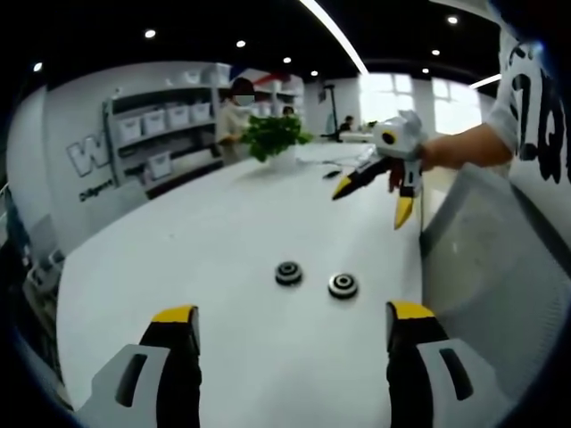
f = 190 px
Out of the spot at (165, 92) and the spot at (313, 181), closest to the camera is the spot at (313, 181).
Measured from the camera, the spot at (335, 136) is 210 cm away.
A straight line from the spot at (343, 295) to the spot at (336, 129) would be 223 cm long.
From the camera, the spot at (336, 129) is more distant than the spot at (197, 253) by 168 cm.
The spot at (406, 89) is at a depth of 336 cm.
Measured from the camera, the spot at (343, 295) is 24 cm away.
